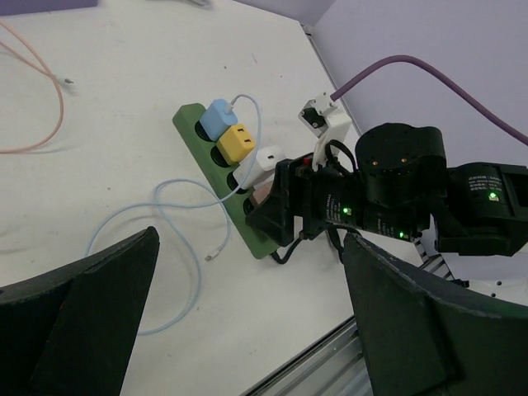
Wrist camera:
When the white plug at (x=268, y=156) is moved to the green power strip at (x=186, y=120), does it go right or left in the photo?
left
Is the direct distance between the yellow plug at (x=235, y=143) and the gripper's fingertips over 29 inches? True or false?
False
